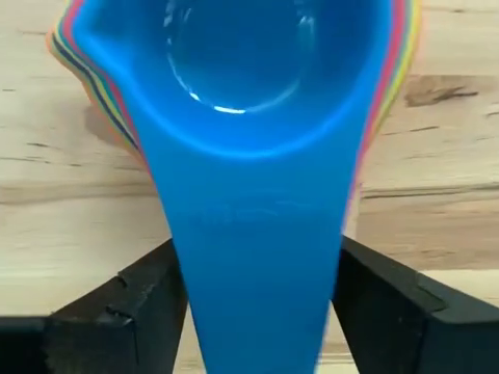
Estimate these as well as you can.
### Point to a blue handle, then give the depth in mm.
<260, 249>, 76 mm

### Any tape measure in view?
No

